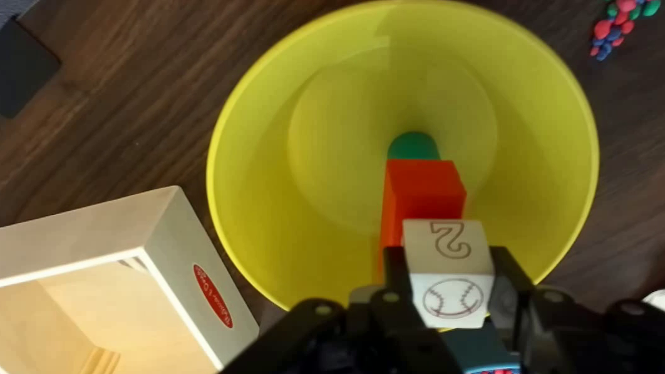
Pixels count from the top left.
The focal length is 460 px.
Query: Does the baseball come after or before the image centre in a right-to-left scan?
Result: Before
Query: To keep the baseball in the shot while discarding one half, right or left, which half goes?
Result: Left
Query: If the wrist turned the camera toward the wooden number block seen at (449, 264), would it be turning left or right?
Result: Right
